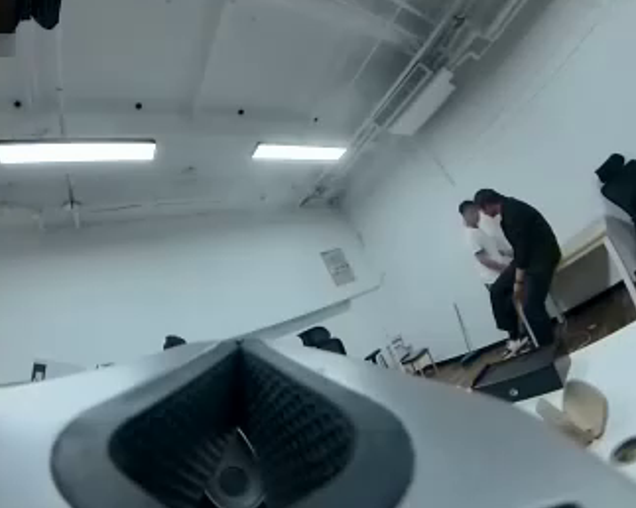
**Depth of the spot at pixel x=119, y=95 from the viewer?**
Somewhere near 1.760 meters.

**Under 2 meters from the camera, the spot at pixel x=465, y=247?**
No

